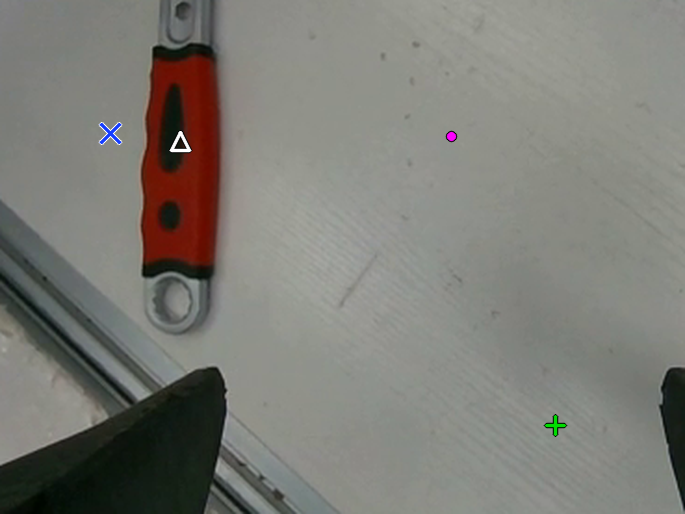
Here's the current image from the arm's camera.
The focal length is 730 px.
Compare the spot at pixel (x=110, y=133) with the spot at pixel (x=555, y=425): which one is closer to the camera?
the spot at pixel (x=555, y=425)
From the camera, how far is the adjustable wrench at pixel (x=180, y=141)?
around 0.346 m
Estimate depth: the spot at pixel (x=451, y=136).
around 0.311 m
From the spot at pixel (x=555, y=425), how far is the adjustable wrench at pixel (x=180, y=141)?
around 0.208 m
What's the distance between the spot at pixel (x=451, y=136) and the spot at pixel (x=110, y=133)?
around 0.174 m
